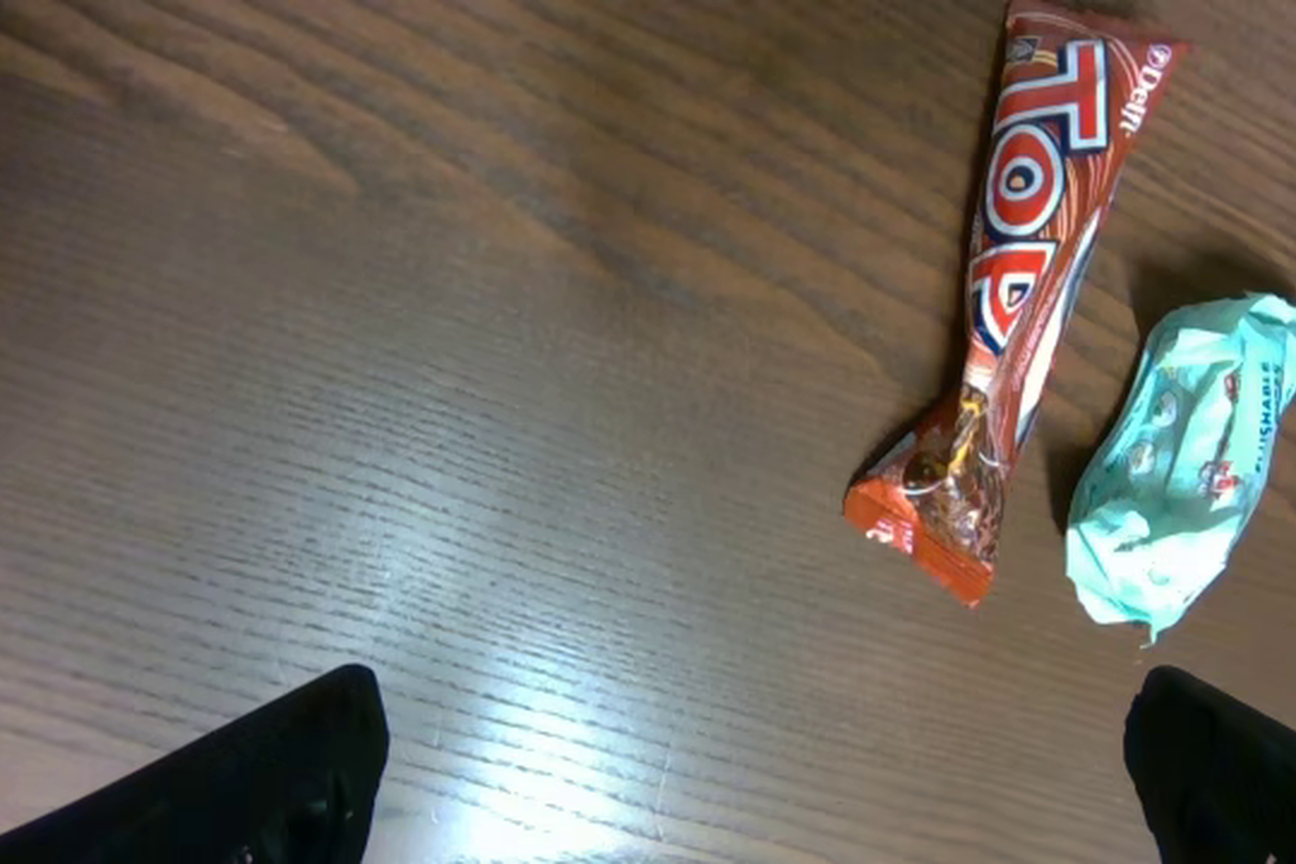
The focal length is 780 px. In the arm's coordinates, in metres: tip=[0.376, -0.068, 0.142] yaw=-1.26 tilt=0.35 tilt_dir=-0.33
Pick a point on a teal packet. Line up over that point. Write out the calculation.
Teal packet: at (1167, 495)
Spot straight below the gripper: (646, 457)
Error right in the picture ≈ 0.160 m
Error up in the picture ≈ -0.010 m
Picture right, in the arm's axes = (cos(yaw), sin(yaw)) = (cos(-1.26), sin(-1.26)) = (0.306, -0.952)
Picture up, in the arm's axes = (-sin(yaw), cos(yaw)) = (0.952, 0.306)
Move = error right × picture right + error up × picture up = 0.160 × (0.306, -0.952) + (-0.010) × (0.952, 0.306) = (0.039, -0.155) m
Target = tip + move = (0.376, -0.068) + (0.039, -0.155) = (0.415, -0.223) m
Distance to move = √(0.039² + (-0.155)²) = 0.160 m
Lined up before moving (within 0.02 m)? 0.160 ≥ 0.02, so no
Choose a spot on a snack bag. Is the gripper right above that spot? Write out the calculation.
Snack bag: at (1088, 70)
Spot straight below the gripper: (646, 457)
Error right in the picture ≈ 0.121 m
Error up in the picture ≈ 0.112 m
Picture right, in the arm's axes = (cos(yaw), sin(yaw)) = (cos(-1.26), sin(-1.26)) = (0.306, -0.952)
Picture up, in the arm's axes = (-sin(yaw), cos(yaw)) = (0.952, 0.306)
Move = error right × picture right + error up × picture up = 0.121 × (0.306, -0.952) + 0.112 × (0.952, 0.306) = (0.144, -0.081) m
Target = tip + move = (0.376, -0.068) + (0.144, -0.081) = (0.520, -0.149) m
Distance to move = √(0.144² + (-0.081)²) = 0.165 m
Lined up (within 0.02 m)? 0.165 ≥ 0.02, so no
